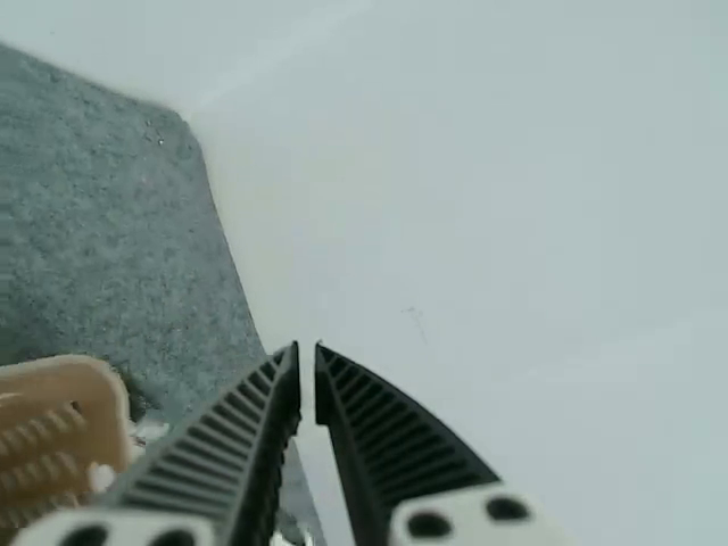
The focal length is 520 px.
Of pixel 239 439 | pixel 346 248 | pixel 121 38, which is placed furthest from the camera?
pixel 346 248

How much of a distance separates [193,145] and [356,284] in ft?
0.668

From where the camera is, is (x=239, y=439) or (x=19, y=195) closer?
(x=239, y=439)

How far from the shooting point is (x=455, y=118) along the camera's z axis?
17.45 inches

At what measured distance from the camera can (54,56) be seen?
0.339 metres

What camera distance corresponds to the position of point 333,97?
48.2 centimetres

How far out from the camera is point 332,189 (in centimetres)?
51.1

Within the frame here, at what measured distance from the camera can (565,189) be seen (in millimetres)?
404

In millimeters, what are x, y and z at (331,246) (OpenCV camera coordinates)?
(-20, -21, 523)

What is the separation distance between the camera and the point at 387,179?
19.00 inches

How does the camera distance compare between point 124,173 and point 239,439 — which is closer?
point 239,439

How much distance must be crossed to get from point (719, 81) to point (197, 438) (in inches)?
15.75

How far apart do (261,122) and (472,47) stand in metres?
0.203

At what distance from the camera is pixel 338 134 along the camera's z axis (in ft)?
1.621

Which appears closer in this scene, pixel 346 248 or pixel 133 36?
pixel 133 36

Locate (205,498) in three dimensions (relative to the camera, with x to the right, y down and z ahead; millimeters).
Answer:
(-22, 35, 79)

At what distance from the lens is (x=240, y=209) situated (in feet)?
1.756

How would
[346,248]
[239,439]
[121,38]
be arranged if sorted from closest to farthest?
[239,439]
[121,38]
[346,248]

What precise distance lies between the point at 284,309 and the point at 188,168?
17.4 cm

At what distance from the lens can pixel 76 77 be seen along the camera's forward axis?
363 millimetres

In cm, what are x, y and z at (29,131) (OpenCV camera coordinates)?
(-21.9, -9.2, 35.3)

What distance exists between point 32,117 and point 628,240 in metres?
0.428

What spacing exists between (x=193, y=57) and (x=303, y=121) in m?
0.117
